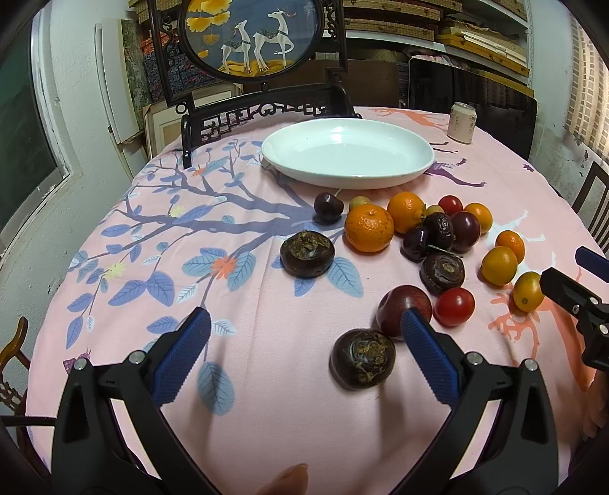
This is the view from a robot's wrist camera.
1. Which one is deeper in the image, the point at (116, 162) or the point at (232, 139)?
the point at (116, 162)
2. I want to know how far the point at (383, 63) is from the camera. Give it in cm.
88 centimetres
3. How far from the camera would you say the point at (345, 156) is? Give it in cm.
34 centimetres
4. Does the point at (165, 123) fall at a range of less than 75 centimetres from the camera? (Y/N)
N
